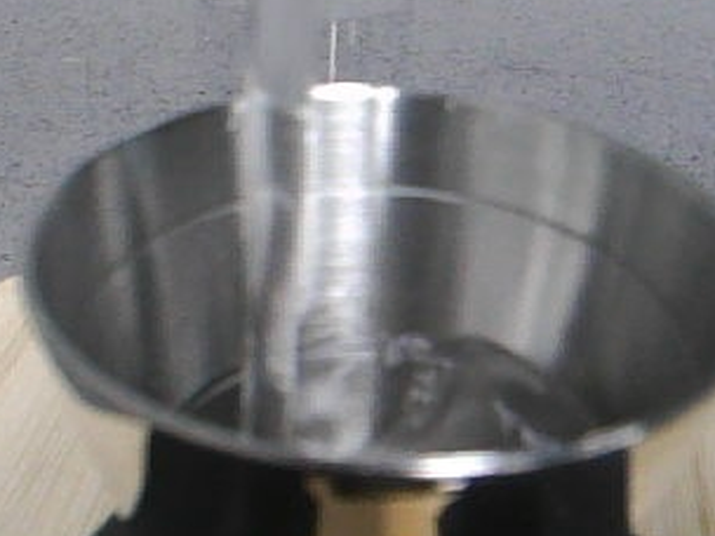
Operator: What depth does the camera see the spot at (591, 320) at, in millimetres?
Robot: ~89 millimetres
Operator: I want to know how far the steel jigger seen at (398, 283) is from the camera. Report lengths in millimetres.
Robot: ~97 millimetres
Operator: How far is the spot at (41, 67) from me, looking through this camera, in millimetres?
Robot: ~465 millimetres
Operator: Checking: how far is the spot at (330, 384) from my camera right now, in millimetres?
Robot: ~99 millimetres
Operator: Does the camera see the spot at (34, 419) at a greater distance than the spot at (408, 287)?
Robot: yes
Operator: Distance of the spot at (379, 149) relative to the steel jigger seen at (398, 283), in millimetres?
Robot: ~12 millimetres
